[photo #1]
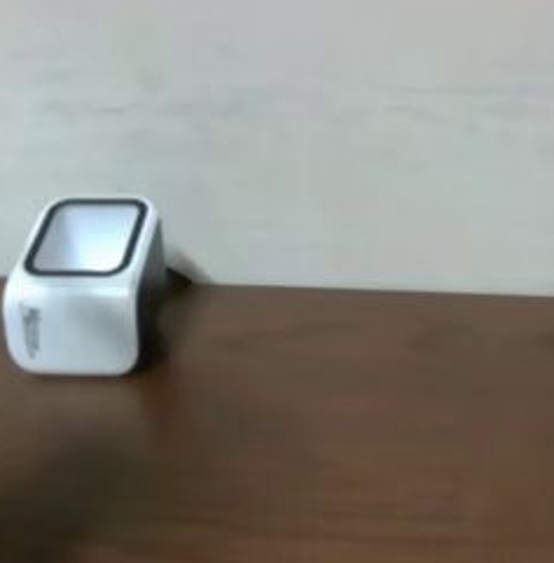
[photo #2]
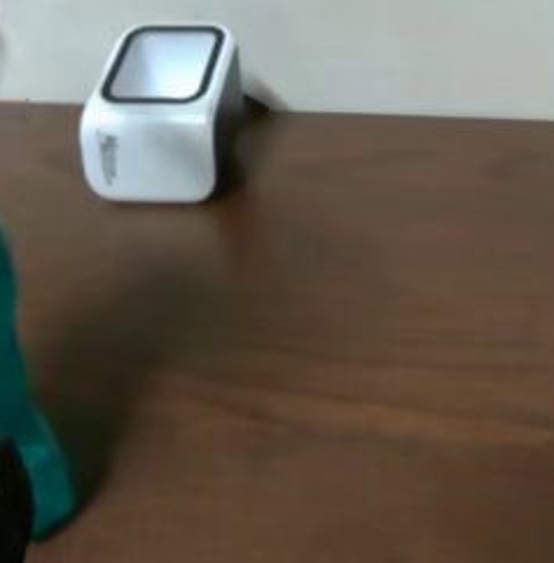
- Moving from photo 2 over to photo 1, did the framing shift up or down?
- up
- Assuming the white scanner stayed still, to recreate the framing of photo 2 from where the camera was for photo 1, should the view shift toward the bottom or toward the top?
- toward the bottom
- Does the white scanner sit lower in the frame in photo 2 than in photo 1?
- no
